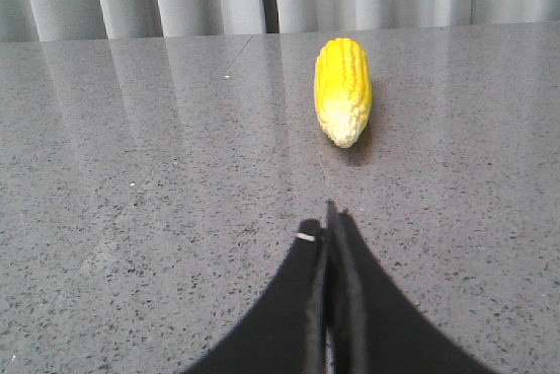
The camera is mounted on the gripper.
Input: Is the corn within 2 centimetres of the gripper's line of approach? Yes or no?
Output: no
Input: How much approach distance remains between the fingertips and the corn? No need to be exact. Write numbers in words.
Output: twenty-six centimetres
